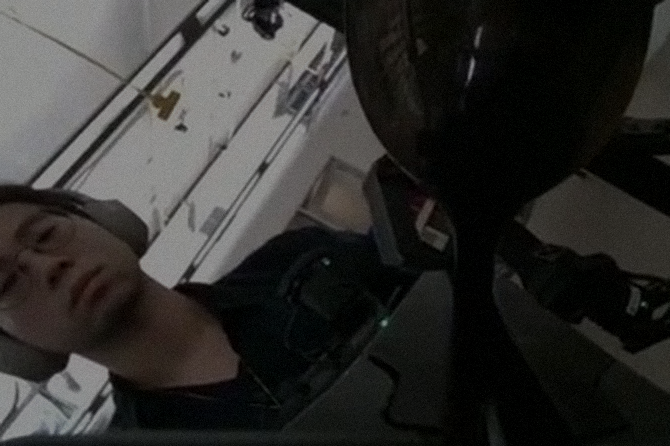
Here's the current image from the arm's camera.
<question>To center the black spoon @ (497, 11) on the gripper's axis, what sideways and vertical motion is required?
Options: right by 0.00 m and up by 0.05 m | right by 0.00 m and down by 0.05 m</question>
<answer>right by 0.00 m and up by 0.05 m</answer>
